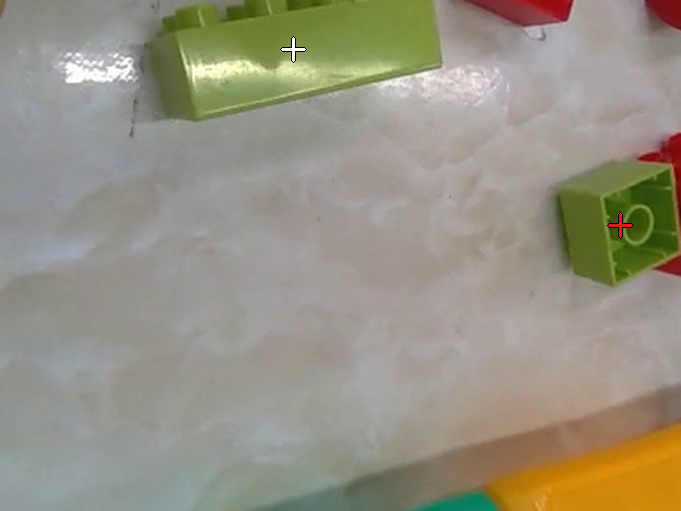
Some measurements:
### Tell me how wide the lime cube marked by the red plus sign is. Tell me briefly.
Best guess: 0.038 meters.

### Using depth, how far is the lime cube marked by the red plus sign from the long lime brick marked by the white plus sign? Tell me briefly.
Roughly 0.124 meters in a straight line.

